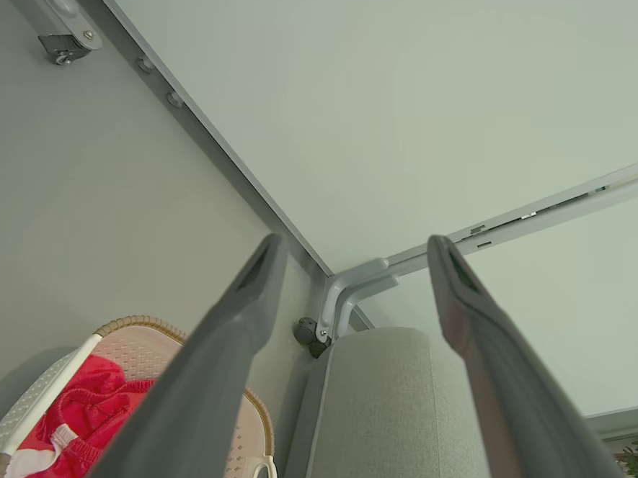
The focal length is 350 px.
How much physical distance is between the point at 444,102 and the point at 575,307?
2.297 ft

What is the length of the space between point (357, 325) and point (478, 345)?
1.00 m

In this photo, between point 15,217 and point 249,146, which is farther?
point 249,146

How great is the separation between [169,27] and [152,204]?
1.107ft

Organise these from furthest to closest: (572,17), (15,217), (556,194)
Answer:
(556,194), (572,17), (15,217)

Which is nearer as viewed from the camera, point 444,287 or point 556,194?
point 444,287

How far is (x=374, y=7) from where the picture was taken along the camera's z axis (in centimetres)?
58.4

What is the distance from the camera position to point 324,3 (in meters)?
0.59

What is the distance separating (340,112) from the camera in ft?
2.33

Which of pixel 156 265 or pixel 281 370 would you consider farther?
pixel 281 370

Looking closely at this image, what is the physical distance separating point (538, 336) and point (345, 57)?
949 millimetres

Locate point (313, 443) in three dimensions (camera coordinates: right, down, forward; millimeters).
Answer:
(-9, 363, 634)

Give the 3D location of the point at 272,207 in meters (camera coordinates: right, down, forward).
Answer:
(-0.114, -0.079, 0.886)

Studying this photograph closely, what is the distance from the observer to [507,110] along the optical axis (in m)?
0.65

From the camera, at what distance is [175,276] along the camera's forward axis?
66.3 cm

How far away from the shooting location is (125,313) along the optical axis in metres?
0.56

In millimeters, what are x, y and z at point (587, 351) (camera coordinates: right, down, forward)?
(826, 349, 1018)

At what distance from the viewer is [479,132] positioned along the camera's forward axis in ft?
2.25

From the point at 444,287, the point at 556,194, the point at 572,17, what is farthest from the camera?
the point at 556,194

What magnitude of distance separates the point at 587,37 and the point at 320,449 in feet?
2.79

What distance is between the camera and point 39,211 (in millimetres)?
512

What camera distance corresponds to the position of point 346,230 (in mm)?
894

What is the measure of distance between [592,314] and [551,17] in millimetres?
800
